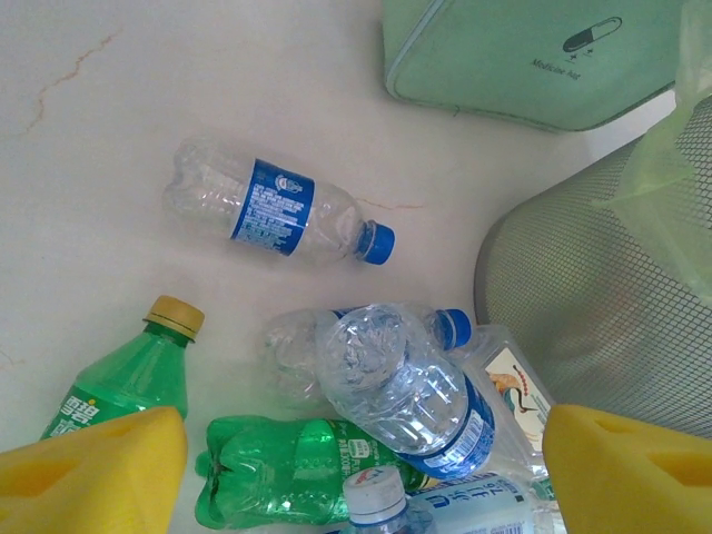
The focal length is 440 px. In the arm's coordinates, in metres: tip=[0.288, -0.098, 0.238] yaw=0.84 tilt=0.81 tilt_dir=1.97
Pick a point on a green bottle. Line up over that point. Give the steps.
Green bottle: pixel (139, 377)
Where the gripper would land: (226, 401)
Error right in the picture ~ -0.052 m
Error up in the picture ~ 0.014 m
Picture right, in the arm's axes = (cos(yaw), sin(yaw)) = (cos(0.84), sin(0.84)) = (0.667, 0.745)
Picture up, in the arm's axes = (-sin(yaw), cos(yaw)) = (-0.745, 0.667)
Move = error right * picture right + error up * picture up = -0.052 * (0.667, 0.745) + 0.014 * (-0.745, 0.667) = (-0.045, -0.029) m
New position = tip + move = (0.288, -0.098) + (-0.045, -0.029) = (0.243, -0.127) m
Distance to move = sqrt((-0.045)**2 + (-0.029)**2) = 0.054 m
Lined up before moving (within 0.02 m)? 0.054 >= 0.02, so no
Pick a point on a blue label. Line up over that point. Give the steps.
Blue label: pixel (280, 195)
Where the gripper would land: (226, 401)
Error right in the picture ~ 0.018 m
Error up in the picture ~ 0.125 m
Picture right, in the arm's axes = (cos(yaw), sin(yaw)) = (cos(0.84), sin(0.84)) = (0.667, 0.745)
Picture up, in the arm's axes = (-sin(yaw), cos(yaw)) = (-0.745, 0.667)
Move = error right * picture right + error up * picture up = 0.018 * (0.667, 0.745) + 0.125 * (-0.745, 0.667) = (-0.081, 0.097) m
New position = tip + move = (0.288, -0.098) + (-0.081, 0.097) = (0.207, -0.001) m
Distance to move = sqrt((-0.081)**2 + 0.097**2) = 0.126 m
Lined up before moving (within 0.02 m)? 0.126 >= 0.02, so no
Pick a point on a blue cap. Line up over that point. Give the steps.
Blue cap: pixel (376, 239)
Where the gripper would land: (226, 401)
Error right in the picture ~ 0.092 m
Error up in the picture ~ 0.111 m
Picture right, in the arm's axes = (cos(yaw), sin(yaw)) = (cos(0.84), sin(0.84)) = (0.667, 0.745)
Picture up, in the arm's axes = (-sin(yaw), cos(yaw)) = (-0.745, 0.667)
Move = error right * picture right + error up * picture up = 0.092 * (0.667, 0.745) + 0.111 * (-0.745, 0.667) = (-0.021, 0.143) m
New position = tip + move = (0.288, -0.098) + (-0.021, 0.143) = (0.267, 0.045) m
Distance to move = sqrt((-0.021)**2 + 0.143**2) = 0.145 m
Lined up before moving (within 0.02 m)? 0.145 >= 0.02, so no
